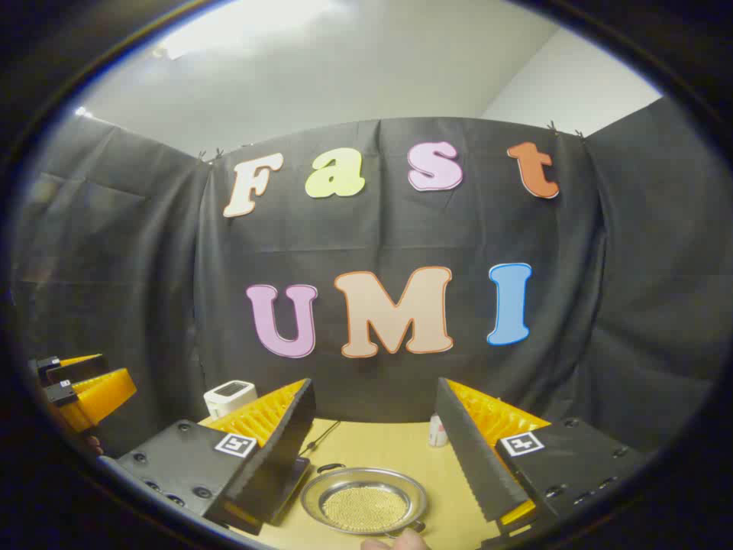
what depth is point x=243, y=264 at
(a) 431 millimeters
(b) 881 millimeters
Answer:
b
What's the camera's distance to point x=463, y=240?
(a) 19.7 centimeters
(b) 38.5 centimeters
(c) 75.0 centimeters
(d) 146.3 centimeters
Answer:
c
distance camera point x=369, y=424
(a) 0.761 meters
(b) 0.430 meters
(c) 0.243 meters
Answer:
a
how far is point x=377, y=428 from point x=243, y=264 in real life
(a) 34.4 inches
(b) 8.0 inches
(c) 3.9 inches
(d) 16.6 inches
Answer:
a
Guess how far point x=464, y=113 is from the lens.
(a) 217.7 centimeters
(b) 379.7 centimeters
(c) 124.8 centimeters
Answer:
c
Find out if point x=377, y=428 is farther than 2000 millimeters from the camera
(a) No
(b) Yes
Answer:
a
